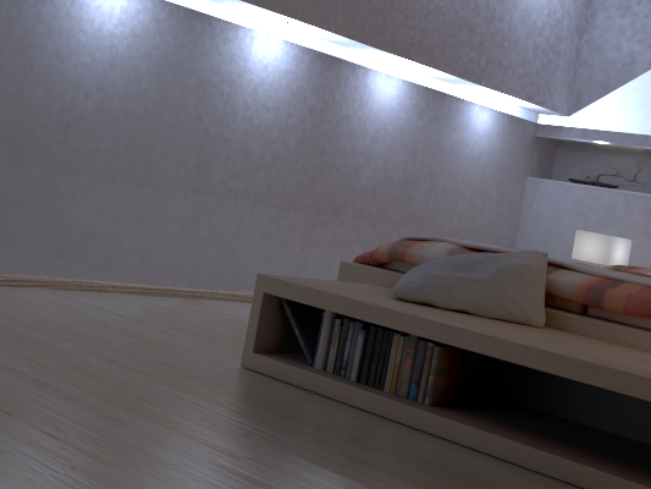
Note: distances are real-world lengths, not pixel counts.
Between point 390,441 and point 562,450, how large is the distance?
17.6 inches

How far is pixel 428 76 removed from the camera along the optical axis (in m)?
6.17

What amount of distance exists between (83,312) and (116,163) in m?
0.86

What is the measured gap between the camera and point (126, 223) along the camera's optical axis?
15.7 feet

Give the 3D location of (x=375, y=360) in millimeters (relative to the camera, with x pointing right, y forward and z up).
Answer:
(149, 3254, -341)

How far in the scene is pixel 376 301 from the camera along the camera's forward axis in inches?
130

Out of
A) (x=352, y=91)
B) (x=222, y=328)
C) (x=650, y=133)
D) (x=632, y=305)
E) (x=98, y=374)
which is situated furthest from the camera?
(x=650, y=133)

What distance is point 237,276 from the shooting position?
5.33 meters

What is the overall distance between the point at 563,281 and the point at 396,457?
1.19 meters

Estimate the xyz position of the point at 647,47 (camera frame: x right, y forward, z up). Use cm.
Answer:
(199, 663, 122)

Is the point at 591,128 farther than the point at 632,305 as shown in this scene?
Yes

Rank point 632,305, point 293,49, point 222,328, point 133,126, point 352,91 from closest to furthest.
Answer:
1. point 632,305
2. point 222,328
3. point 133,126
4. point 293,49
5. point 352,91

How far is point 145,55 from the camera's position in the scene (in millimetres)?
4691

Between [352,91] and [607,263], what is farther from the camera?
[607,263]

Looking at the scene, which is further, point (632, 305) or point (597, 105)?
point (597, 105)

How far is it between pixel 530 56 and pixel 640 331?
350cm

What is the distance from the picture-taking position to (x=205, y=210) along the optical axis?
510cm

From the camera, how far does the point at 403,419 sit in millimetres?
3081

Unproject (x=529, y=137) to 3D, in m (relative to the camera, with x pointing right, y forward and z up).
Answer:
(1.33, 7.06, 0.70)

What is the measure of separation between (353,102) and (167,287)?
58.8 inches

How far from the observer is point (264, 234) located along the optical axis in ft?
17.8

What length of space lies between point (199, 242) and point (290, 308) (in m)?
1.67

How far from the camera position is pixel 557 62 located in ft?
22.1
